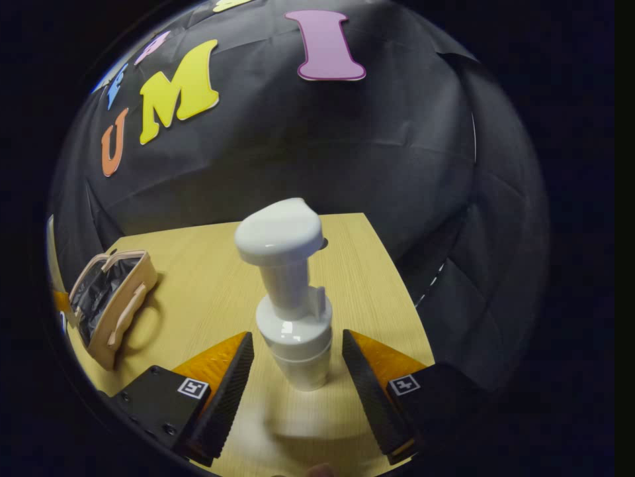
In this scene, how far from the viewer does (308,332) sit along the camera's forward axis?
112mm

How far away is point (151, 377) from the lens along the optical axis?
55mm

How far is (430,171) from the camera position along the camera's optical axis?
58.3 centimetres

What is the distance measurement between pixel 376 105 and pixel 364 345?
626 millimetres

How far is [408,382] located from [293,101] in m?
0.65

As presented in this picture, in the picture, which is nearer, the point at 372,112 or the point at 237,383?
the point at 237,383

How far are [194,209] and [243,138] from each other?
322 mm

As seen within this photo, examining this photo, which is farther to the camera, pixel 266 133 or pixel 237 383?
pixel 266 133

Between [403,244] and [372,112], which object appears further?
[403,244]

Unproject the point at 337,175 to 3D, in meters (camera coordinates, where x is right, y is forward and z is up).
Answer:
(0.060, 0.605, 0.208)

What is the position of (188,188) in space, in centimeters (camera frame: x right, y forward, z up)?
(-41.3, 60.4, 19.8)

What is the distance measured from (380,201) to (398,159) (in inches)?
6.18

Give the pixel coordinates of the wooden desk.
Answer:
[204, 291]

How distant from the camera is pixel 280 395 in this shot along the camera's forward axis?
0.616 ft

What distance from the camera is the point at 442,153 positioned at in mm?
544

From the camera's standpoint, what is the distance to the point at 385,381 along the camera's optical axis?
78mm

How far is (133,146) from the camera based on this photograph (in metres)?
0.49

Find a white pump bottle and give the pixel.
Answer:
(294, 298)

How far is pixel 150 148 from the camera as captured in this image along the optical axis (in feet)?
1.66
